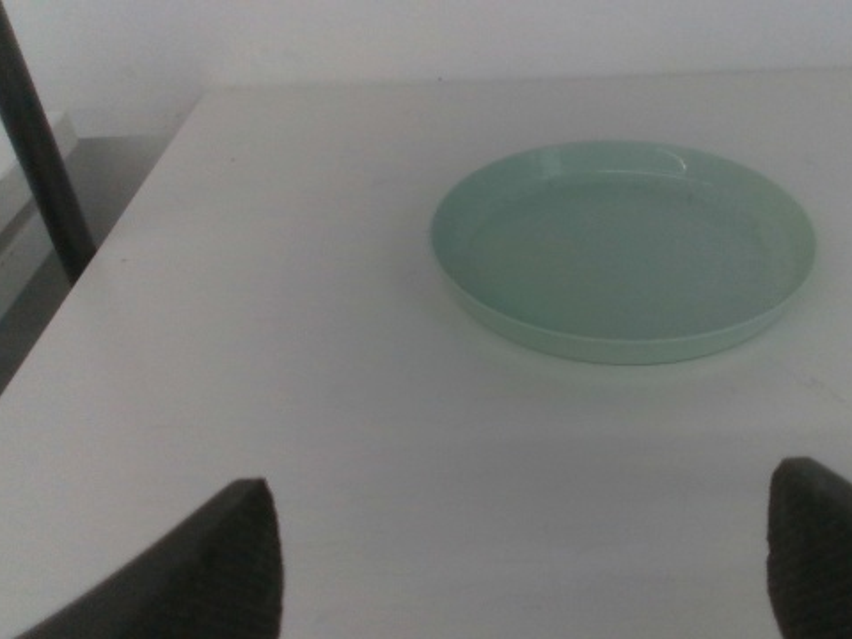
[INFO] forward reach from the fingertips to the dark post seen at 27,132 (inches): 11.3
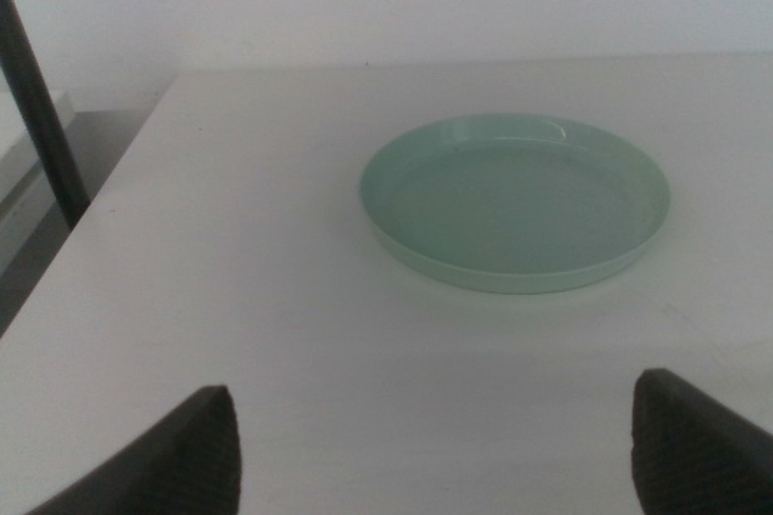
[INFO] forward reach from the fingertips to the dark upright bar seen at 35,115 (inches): 11.3
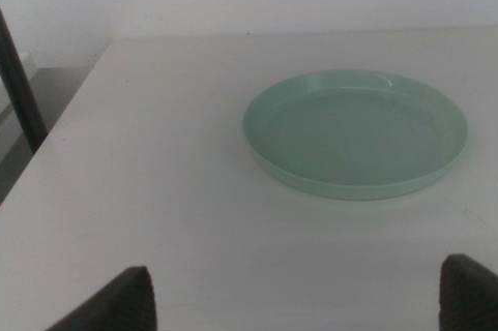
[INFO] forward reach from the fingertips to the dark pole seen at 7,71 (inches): 11.3
